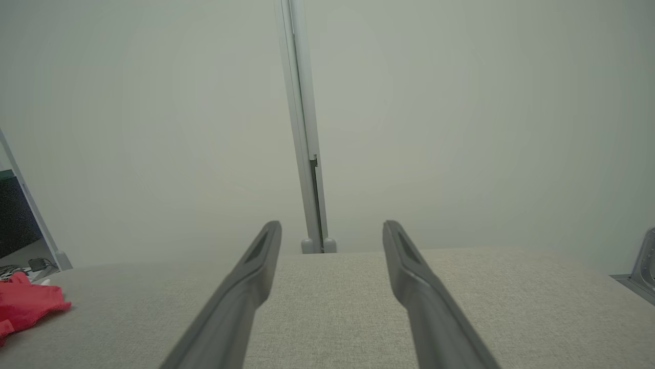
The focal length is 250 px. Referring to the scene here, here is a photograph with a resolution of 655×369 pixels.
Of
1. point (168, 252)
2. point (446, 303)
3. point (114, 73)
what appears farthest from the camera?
point (168, 252)

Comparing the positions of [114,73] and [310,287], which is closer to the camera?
[310,287]

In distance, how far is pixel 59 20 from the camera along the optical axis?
0.618m

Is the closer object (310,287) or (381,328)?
(381,328)

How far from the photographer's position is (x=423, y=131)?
639mm

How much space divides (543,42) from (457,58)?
0.621ft

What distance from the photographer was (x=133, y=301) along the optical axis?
0.365 m

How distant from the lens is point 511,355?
0.752 ft

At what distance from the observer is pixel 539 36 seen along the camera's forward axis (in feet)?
1.770

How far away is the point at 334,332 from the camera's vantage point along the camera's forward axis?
27.5 cm

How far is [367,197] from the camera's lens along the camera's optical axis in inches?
28.24

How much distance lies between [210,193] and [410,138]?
596 mm

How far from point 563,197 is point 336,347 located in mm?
758

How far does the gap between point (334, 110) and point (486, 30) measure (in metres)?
0.382

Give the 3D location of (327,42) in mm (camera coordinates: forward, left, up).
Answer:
(593, 1, 388)

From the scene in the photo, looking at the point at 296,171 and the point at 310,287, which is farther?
the point at 296,171

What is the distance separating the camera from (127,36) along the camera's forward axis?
0.623 meters

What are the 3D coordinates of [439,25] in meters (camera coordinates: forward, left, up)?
(0.556, -0.251, 0.406)

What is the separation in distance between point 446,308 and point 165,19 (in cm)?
84.3

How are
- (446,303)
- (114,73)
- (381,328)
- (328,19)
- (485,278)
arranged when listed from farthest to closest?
(114,73), (328,19), (485,278), (381,328), (446,303)

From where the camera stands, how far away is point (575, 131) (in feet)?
1.962

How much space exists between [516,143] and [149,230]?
1113mm

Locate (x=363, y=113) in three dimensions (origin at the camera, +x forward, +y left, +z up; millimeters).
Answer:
(641, -89, 235)
